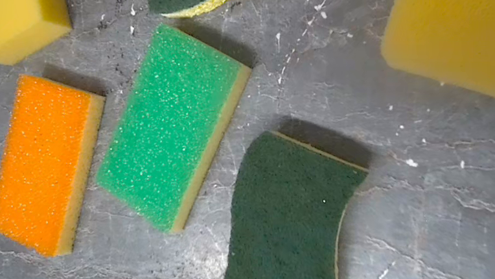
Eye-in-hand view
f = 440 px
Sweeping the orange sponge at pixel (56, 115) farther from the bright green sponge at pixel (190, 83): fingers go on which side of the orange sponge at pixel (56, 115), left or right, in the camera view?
right
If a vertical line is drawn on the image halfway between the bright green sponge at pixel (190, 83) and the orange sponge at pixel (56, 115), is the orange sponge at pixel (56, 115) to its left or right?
left
